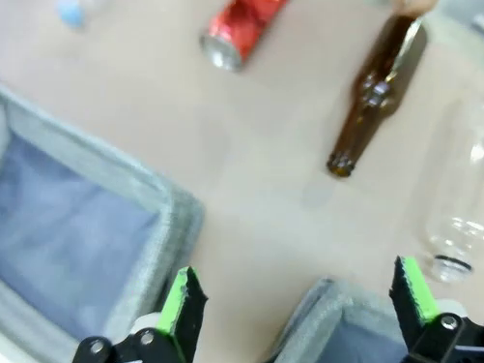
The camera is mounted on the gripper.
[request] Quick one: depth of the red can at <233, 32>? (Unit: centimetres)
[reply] Its depth is about 32.0 cm.
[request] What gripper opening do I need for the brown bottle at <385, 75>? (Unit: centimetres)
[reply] The brown bottle at <385, 75>: about 5.0 cm.
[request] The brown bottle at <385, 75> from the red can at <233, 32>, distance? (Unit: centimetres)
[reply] Estimated: 15.5 cm.
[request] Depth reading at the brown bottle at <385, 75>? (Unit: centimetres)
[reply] 32.4 cm.
